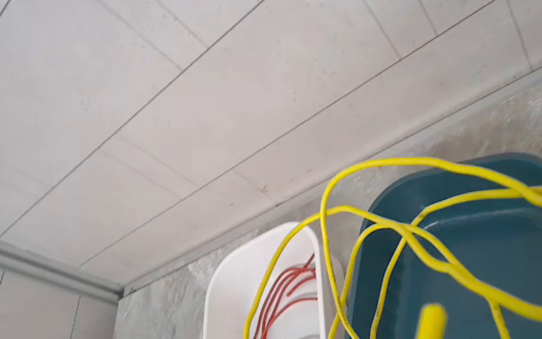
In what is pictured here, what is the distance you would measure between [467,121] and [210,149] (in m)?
0.289

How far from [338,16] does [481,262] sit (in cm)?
23.8

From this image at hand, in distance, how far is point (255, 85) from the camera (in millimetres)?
475

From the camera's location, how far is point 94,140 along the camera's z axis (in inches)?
21.42

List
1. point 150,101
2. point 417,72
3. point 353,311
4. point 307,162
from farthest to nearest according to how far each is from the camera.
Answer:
1. point 307,162
2. point 150,101
3. point 417,72
4. point 353,311

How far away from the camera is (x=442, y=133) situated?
1.507 ft

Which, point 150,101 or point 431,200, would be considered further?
point 150,101

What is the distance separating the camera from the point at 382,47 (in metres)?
0.434

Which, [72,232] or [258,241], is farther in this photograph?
[72,232]

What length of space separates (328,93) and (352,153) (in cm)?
8.9

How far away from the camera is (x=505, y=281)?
0.327 meters

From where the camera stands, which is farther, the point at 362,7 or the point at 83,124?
the point at 83,124

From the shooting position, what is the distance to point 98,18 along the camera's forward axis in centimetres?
43.2

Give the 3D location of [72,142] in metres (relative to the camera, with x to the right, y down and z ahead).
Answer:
(-0.225, -0.022, 0.545)

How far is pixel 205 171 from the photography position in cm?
57.6

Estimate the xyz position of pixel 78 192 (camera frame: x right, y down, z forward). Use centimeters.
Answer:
(-25.4, 3.5, 61.6)

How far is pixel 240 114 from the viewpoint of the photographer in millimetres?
504

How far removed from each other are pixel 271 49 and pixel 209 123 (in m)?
0.115

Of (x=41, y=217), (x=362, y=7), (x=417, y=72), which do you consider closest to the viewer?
(x=362, y=7)

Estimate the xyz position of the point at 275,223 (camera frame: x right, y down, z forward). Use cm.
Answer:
(0.7, 7.1, 57.4)

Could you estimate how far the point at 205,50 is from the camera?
44.9 cm

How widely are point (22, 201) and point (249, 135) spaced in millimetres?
338

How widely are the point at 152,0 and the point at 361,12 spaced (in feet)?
0.585
